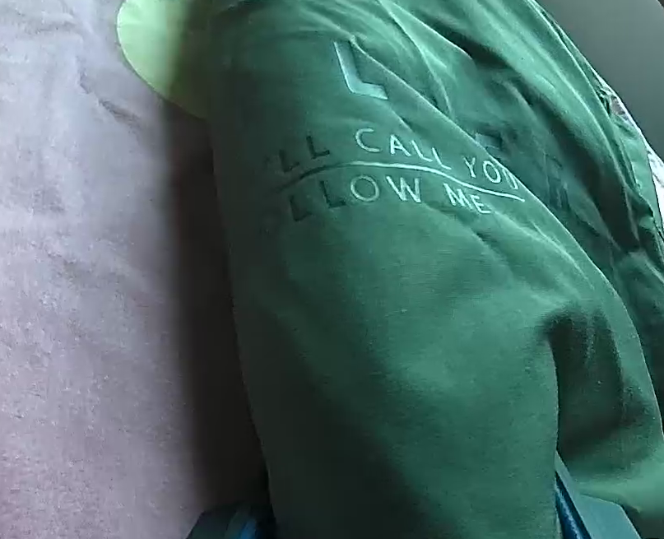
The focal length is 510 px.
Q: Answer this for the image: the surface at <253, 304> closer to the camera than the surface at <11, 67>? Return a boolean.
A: true
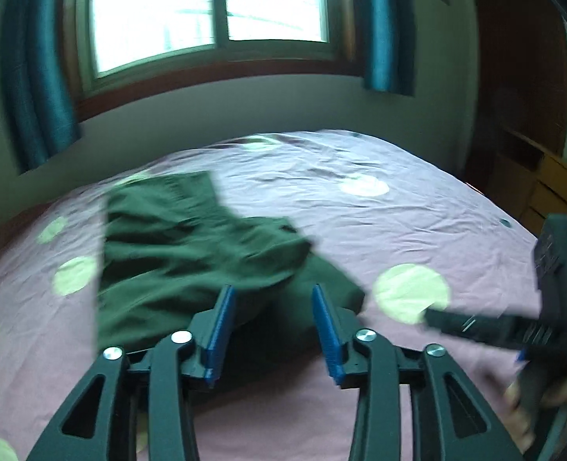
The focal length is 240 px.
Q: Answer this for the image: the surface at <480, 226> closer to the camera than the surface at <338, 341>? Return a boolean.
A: false
